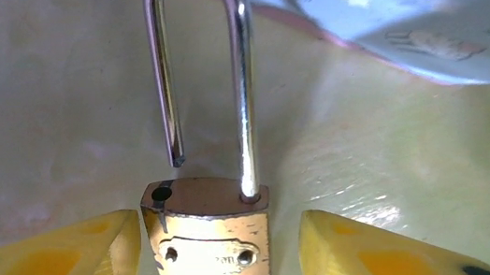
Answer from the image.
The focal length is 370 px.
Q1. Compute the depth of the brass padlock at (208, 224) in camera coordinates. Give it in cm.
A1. 8.3 cm

